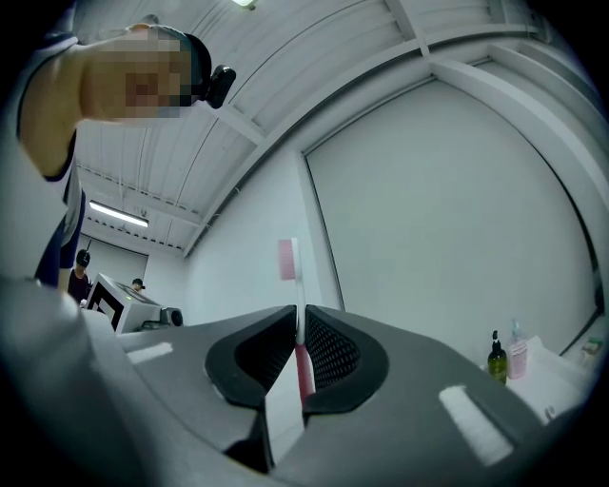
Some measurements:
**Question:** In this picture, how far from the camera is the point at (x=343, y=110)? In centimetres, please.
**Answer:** It's roughly 99 cm from the lens.

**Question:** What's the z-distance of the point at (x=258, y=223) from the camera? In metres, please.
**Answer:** Looks like 1.20 m.

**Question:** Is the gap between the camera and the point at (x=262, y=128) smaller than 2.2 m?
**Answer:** Yes

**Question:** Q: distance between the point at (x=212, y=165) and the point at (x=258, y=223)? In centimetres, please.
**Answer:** I'd say 118 cm.

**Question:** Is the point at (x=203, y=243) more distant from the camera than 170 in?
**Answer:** No

